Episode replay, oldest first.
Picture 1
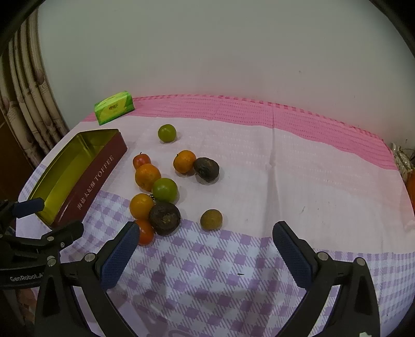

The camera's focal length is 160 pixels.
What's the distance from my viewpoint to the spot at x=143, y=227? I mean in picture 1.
It's roughly 16.8 centimeters from the lens.
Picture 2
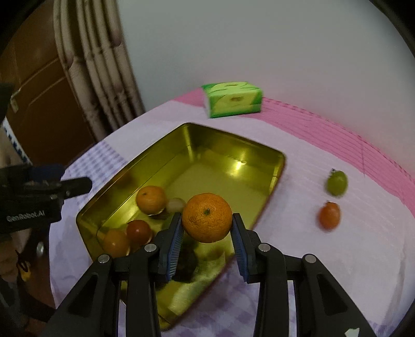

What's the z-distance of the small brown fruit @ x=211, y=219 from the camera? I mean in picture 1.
It's about 17.7 centimeters away.
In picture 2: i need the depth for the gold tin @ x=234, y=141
Roughly 22.3 centimeters.
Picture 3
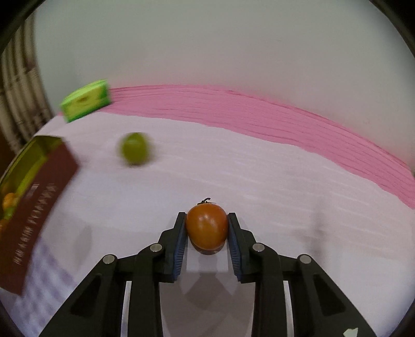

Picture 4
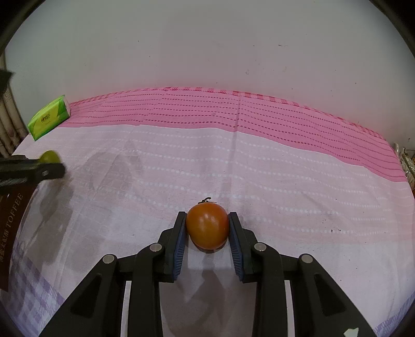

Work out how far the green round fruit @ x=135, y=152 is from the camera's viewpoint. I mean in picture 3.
I'd say 15.4 centimeters.
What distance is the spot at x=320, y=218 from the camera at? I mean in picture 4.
12.1 centimeters, roughly.
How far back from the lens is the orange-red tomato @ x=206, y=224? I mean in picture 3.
Close to 9.8 centimeters.
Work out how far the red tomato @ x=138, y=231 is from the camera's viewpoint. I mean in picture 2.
Approximately 15.7 centimeters.
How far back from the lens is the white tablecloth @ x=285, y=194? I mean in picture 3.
The white tablecloth @ x=285, y=194 sits about 14.4 centimeters away.
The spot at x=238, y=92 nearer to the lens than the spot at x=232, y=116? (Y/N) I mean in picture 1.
N.
